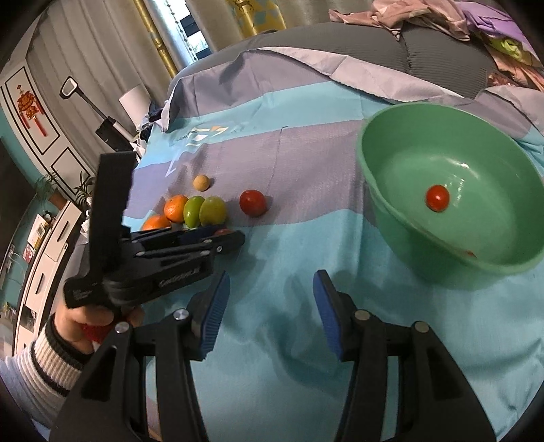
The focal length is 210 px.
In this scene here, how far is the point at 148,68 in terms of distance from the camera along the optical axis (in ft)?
2.727

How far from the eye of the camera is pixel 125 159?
103 millimetres

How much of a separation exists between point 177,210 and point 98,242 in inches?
6.95

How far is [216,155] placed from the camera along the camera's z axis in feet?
1.137

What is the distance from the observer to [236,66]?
438 millimetres

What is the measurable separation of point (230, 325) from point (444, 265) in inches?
6.16

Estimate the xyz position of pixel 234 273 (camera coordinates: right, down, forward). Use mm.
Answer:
(-39, 52, 205)

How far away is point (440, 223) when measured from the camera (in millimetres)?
160

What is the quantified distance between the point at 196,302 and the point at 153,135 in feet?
2.392

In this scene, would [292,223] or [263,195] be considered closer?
[292,223]

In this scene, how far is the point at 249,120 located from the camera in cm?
43.7

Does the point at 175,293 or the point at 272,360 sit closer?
the point at 272,360

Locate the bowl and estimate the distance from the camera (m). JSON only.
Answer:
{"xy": [404, 217], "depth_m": 0.100}

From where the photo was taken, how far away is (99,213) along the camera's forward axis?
96mm

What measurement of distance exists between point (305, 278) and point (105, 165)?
0.164 m

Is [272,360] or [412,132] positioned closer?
[272,360]

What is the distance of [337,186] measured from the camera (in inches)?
7.85

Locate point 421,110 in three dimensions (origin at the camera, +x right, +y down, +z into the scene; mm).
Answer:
(168, -127, 167)

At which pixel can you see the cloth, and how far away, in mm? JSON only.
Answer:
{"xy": [289, 272], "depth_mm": 177}
